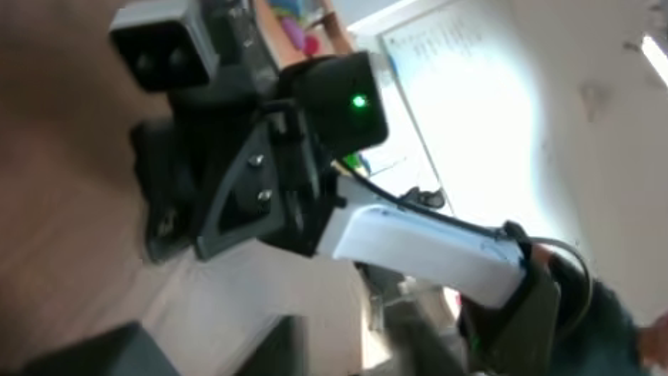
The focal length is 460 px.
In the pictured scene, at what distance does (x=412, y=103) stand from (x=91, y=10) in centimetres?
291.4

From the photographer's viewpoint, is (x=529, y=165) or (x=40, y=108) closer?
(x=40, y=108)

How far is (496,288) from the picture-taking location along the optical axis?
1.287 ft

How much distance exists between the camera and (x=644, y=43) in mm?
2822

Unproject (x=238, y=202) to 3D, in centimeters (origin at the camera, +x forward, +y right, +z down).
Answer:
(25.1, -5.1, 0.8)

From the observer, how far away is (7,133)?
33.9 cm

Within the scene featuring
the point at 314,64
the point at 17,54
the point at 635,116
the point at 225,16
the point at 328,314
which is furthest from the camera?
the point at 635,116

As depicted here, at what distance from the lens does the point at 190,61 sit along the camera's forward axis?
9.48 inches

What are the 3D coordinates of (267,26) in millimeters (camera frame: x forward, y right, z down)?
(1229, -178, -432)

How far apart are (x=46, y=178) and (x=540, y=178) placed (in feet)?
11.216

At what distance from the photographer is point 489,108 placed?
10.533 feet

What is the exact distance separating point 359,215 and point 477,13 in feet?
10.049

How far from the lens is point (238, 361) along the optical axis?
2.87 inches

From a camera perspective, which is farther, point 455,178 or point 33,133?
point 455,178

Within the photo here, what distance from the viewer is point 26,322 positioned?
0.981ft

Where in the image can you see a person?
(633, 359)

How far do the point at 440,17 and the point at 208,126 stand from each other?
3120 mm

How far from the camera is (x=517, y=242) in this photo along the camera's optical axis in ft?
1.403
